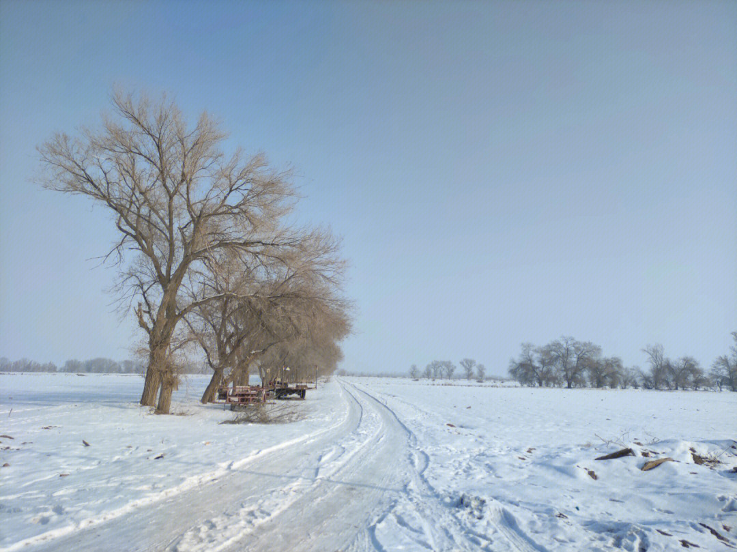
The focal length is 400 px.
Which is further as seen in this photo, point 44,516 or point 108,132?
point 108,132

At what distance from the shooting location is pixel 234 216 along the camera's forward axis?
15.4m

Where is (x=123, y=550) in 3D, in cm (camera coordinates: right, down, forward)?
(-239, 268, 392)

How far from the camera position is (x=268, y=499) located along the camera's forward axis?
18.3 ft

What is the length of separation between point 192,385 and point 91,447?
43.5m

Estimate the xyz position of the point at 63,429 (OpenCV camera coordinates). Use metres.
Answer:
(-7.87, 3.96, 10.34)

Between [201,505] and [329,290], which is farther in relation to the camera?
[329,290]

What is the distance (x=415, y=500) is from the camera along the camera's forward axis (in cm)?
575

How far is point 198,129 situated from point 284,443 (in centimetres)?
1176

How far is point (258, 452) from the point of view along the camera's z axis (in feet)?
28.7

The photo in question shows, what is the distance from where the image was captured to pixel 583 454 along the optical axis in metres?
8.81

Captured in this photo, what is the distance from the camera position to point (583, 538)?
14.5 feet

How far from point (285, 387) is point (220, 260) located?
14.5 metres

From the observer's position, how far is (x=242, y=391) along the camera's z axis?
1944 cm

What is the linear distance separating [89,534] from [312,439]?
22.6 ft

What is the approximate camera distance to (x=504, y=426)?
15.3 meters

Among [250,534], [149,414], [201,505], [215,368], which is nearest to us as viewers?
[250,534]

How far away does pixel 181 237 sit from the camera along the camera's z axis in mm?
16000

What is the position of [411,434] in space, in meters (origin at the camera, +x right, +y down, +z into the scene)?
(1.36, 4.96, 12.56)

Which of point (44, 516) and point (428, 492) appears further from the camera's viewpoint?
point (428, 492)

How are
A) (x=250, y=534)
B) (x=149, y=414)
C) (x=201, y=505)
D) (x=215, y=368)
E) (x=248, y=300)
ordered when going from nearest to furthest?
1. (x=250, y=534)
2. (x=201, y=505)
3. (x=149, y=414)
4. (x=248, y=300)
5. (x=215, y=368)

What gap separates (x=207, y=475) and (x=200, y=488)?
69cm

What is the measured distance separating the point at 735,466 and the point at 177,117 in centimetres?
1814
